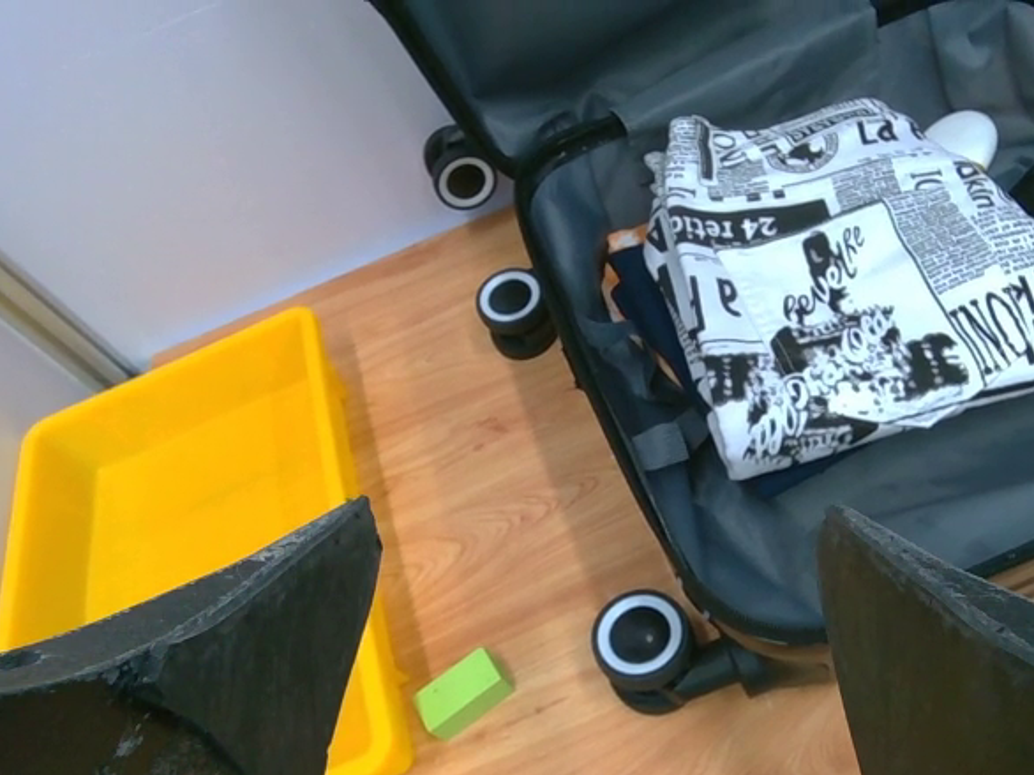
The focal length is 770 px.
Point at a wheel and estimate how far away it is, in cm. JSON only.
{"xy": [643, 631], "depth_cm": 41.1}
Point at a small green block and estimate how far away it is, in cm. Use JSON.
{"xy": [461, 696], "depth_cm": 43.4}
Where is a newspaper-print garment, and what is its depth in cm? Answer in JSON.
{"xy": [883, 304], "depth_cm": 42.7}
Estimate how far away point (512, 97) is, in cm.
57.0
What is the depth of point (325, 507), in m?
0.561
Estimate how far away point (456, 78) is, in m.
0.538
